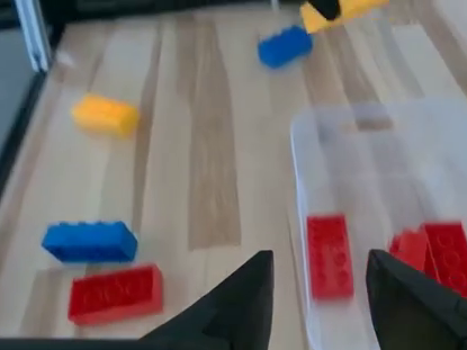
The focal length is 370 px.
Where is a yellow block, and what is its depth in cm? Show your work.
Position in the image: (102, 114)
Endpoints: (73, 107), (136, 123)
Size in the image = √((136 − 73)² + (123 − 107)²) = 65 px
Physical size ≈ 7.1 cm
Depth = focal length × physical size ÷ size in the image = 370 × 7.1 ÷ 65 = 40.4 cm
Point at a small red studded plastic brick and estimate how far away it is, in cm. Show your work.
Position in the image: (117, 296)
Endpoints: (70, 305), (162, 287)
Size in the image = √((162 − 70)² + (305 − 287)²) = 94 px
Physical size ≈ 6.6 cm
Depth = focal length × physical size ÷ size in the image = 370 × 6.6 ÷ 94 = 26.0 cm
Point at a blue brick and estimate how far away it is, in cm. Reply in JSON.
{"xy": [84, 242], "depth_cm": 28.7}
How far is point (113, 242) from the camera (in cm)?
28.6
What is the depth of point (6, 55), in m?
0.492
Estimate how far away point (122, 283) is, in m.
0.276
